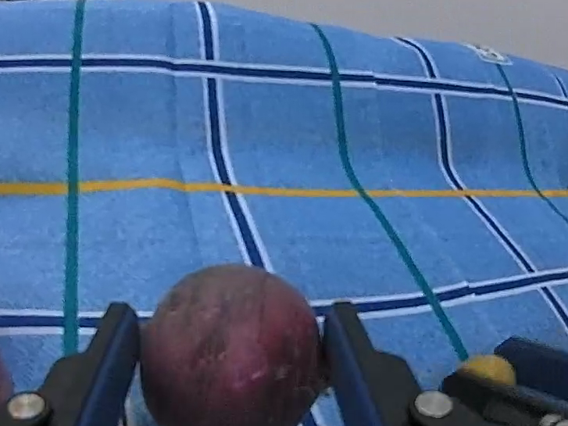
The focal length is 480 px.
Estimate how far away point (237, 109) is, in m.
0.27
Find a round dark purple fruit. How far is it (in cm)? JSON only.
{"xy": [233, 370], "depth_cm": 9.9}
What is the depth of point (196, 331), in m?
0.10
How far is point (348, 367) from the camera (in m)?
0.09
